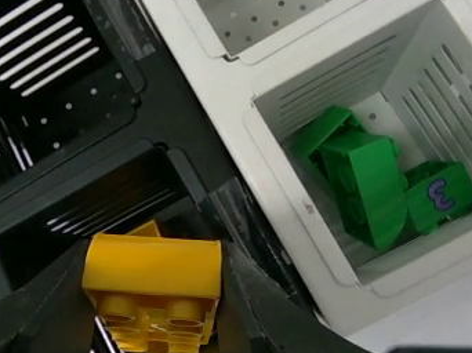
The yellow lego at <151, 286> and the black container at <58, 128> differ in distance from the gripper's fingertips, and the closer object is the yellow lego.
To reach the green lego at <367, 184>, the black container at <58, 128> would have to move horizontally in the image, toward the right.
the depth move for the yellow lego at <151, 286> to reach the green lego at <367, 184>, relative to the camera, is farther
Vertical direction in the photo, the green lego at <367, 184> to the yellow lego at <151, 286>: down.
